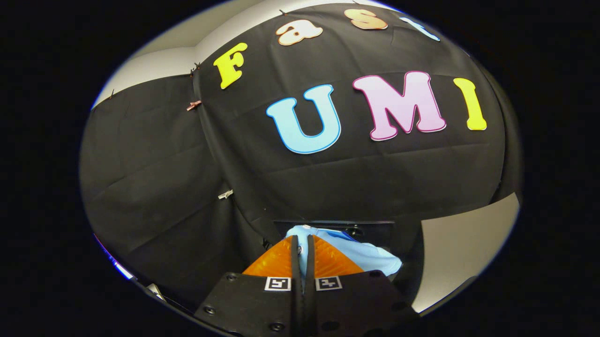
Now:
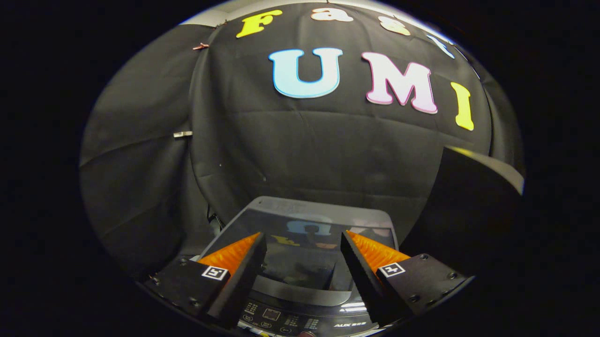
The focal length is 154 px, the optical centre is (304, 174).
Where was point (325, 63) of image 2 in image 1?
[320, 108]
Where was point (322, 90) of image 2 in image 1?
[329, 141]
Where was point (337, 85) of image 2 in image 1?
[340, 132]
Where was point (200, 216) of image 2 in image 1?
[258, 247]
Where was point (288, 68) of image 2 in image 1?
[290, 124]
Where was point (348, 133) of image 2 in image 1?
[363, 174]
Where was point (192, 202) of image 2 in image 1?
[250, 239]
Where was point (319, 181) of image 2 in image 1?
[349, 214]
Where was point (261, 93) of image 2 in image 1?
[277, 152]
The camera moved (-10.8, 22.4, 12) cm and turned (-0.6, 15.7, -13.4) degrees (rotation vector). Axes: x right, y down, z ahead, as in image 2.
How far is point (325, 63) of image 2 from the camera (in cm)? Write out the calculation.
Match in image 1: (320, 108)
Lens distortion: too large to triangulate
Depth by eye ~ 47.7 cm
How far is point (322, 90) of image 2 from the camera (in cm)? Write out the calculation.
Match in image 1: (329, 141)
Lens distortion: too large to triangulate
Depth by eye ~ 53.4 cm
